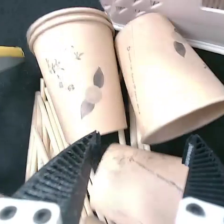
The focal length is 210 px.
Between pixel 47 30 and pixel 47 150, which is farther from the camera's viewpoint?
pixel 47 150

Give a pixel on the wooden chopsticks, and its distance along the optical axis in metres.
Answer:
(46, 125), 0.222 metres

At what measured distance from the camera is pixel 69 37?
0.155 meters

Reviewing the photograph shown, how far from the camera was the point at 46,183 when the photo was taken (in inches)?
3.58

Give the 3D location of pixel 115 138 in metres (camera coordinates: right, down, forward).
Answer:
(0.004, 0.026, 0.203)

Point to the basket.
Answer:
[219,23]

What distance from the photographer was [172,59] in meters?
0.141

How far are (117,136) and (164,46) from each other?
3.73 inches

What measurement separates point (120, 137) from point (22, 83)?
13.2 centimetres

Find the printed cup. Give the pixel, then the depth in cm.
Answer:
[78, 75], 15.8 cm

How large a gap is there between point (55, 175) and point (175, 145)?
0.407 feet

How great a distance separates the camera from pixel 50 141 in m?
0.220

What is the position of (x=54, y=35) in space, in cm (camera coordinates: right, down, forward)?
(-4.2, -5.6, 15.6)

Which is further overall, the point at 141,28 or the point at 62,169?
the point at 141,28

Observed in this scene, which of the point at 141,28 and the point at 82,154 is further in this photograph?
the point at 141,28

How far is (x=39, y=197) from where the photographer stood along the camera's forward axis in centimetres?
8.4

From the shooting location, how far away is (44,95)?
23.0 centimetres

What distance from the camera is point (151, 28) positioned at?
156mm

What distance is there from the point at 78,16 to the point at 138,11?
1.95 inches

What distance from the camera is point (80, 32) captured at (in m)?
0.156
